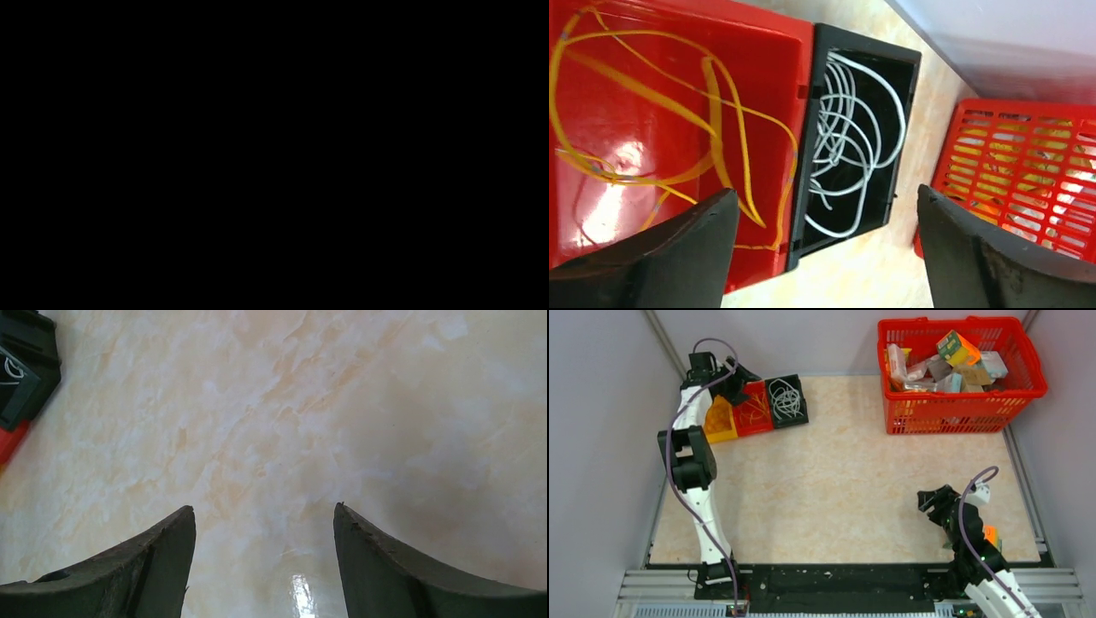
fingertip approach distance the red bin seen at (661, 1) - 1.3 inches
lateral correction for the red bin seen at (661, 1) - left
